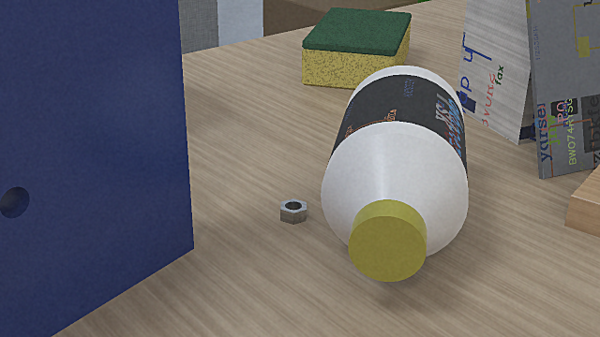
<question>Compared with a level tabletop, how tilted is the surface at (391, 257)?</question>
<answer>90°</answer>
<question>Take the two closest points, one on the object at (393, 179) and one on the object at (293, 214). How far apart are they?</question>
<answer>1.8 cm</answer>
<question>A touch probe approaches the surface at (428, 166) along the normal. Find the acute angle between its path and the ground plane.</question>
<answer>43°</answer>
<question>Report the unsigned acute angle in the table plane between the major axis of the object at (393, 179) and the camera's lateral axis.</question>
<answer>80°</answer>
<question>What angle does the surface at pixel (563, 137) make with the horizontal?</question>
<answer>70°</answer>
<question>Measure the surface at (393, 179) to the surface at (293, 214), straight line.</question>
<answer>7.7 cm</answer>
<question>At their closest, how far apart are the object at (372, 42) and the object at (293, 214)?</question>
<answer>18.0 cm</answer>
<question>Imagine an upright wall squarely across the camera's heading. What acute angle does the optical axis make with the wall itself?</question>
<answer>63°</answer>
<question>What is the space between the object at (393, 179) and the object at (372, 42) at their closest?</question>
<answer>12.5 cm</answer>
